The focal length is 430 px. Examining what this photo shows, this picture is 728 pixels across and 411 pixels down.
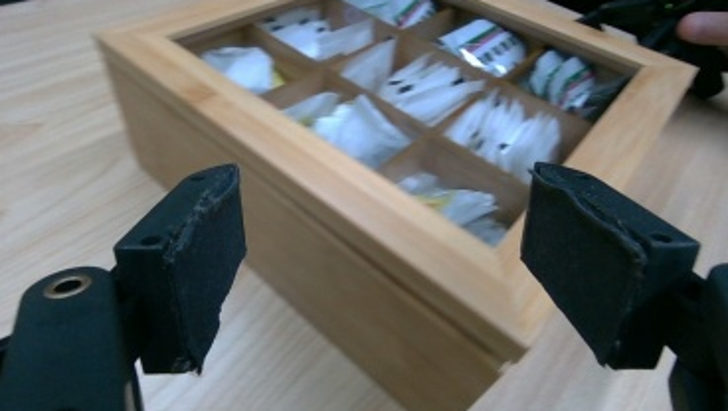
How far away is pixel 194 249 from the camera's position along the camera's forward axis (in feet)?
0.253

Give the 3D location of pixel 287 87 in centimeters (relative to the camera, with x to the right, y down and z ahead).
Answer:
(-3.7, -5.8, 21.0)

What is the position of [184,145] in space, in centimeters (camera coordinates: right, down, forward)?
(-8.4, -2.8, 20.0)

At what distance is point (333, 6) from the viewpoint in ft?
0.951

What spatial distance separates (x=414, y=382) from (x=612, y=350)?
0.103 m

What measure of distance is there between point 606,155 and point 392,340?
0.388 ft

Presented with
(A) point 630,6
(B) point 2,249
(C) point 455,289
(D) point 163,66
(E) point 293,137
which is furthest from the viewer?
(A) point 630,6

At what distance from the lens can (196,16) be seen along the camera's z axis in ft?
0.766

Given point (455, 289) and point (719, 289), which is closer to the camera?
point (719, 289)

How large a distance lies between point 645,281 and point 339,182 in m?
0.100

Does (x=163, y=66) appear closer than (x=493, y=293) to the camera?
No

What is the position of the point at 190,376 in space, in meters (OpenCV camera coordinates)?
(-0.075, 0.074, 0.184)

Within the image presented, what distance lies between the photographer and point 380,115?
8.22 inches

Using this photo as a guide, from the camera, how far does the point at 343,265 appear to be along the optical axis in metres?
0.159

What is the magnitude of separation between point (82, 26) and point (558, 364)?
441mm

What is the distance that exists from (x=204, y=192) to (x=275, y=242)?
101mm

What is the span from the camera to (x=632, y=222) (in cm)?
7.7

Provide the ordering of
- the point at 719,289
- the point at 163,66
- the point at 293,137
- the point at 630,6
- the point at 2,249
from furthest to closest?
1. the point at 630,6
2. the point at 2,249
3. the point at 163,66
4. the point at 293,137
5. the point at 719,289

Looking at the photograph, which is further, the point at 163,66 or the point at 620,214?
the point at 163,66

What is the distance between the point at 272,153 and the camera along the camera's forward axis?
0.158 metres

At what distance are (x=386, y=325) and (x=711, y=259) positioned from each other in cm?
24.1

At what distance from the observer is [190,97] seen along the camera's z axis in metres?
0.176

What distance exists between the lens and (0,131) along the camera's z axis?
267mm
